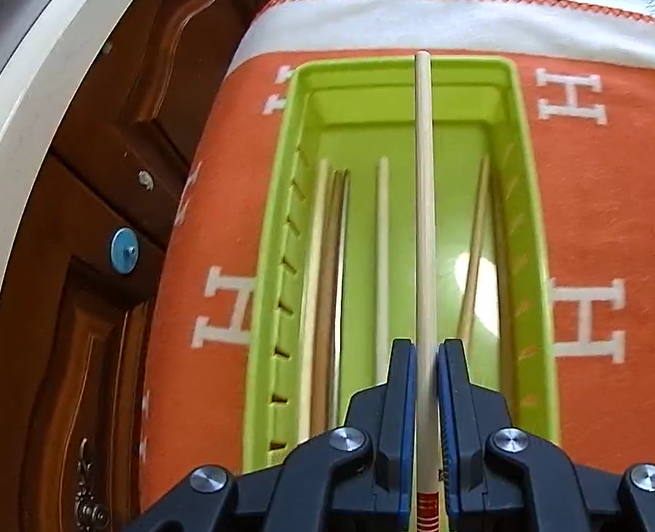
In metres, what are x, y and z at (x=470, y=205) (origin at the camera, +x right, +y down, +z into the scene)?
(0.075, -0.032, 0.222)

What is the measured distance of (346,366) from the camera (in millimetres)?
205

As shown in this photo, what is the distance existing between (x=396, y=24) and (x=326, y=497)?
12.16 inches

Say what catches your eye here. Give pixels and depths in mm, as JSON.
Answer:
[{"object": "blanket", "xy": [622, 157], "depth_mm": 214}, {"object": "utensil tray", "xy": [525, 216], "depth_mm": 177}, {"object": "pale chopstick", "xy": [423, 216], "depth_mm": 136}]

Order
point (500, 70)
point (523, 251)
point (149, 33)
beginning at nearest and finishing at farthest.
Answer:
point (523, 251) < point (500, 70) < point (149, 33)

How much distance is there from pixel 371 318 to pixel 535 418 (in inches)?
3.54

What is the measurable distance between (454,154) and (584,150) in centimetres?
8.0

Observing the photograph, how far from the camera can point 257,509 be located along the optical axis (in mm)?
72

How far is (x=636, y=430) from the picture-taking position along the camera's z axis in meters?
0.164

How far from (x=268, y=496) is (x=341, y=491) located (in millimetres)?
14

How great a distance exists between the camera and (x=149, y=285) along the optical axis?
381mm

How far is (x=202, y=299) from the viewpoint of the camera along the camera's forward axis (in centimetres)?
23.4

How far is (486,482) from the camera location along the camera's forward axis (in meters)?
0.070

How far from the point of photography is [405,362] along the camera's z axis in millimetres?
108

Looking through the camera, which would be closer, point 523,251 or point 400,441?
point 400,441

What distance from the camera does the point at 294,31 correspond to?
302 mm

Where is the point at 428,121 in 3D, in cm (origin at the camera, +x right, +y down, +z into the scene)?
(3.4, -5.0, 14.4)

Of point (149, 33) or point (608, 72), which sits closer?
point (608, 72)
